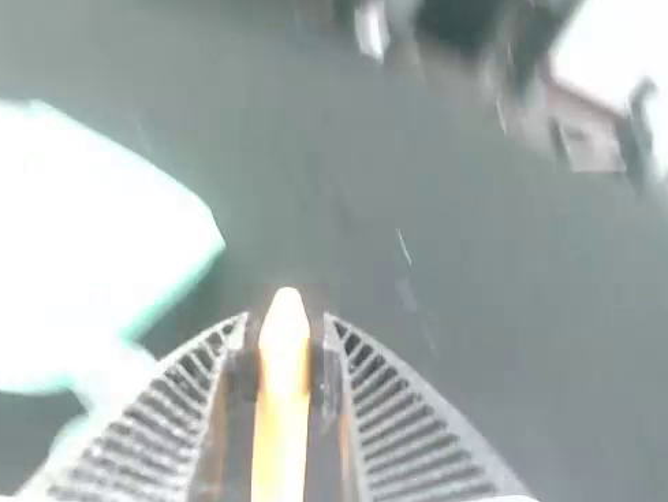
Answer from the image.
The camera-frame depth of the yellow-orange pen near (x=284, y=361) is 12 centimeters.
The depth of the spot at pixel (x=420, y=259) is 40 centimeters.
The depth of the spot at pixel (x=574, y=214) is 45 centimeters.
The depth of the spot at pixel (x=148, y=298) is 30 centimeters.
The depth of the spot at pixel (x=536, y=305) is 39 centimeters.
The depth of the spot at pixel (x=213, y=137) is 41 centimeters.
